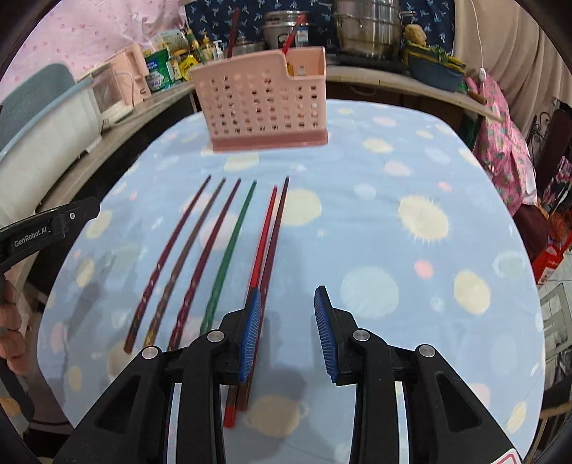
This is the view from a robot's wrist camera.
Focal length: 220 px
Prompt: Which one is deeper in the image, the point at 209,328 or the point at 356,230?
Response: The point at 356,230.

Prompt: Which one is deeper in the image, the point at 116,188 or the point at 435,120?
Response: The point at 435,120.

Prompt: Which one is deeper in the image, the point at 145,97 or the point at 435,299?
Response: The point at 145,97.

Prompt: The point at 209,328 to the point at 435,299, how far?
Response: Approx. 0.190 meters.

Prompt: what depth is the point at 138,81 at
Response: Approx. 0.501 meters.

